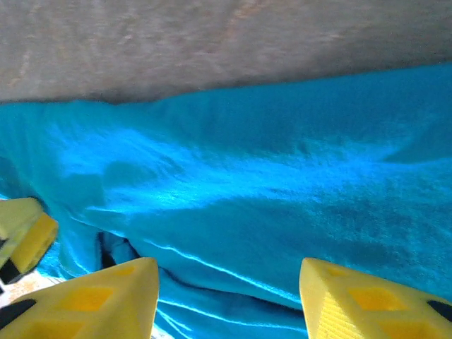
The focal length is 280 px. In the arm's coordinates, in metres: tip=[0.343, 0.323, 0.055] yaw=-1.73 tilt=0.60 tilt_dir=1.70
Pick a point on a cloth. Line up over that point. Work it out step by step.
Cloth: pixel (228, 185)
Where the gripper would land: (276, 209)
Offset right in the picture: about -0.021 m
Offset up in the picture: about 0.007 m
Picture right, in the arm's axes = (cos(yaw), sin(yaw)) = (cos(-1.73), sin(-1.73)) = (-0.159, -0.987)
Picture up, in the arm's axes = (-sin(yaw), cos(yaw)) = (0.987, -0.159)
Move = offset right * picture right + offset up * picture up = -0.021 * (-0.159, -0.987) + 0.007 * (0.987, -0.159) = (0.010, 0.020) m
Goal = tip + move = (0.343, 0.323) + (0.010, 0.020) = (0.353, 0.343) m
Length of the move = sqrt(0.010^2 + 0.020^2) = 0.022 m
Lined up before the move (within 0.02 m)? 0.022 >= 0.02, so no
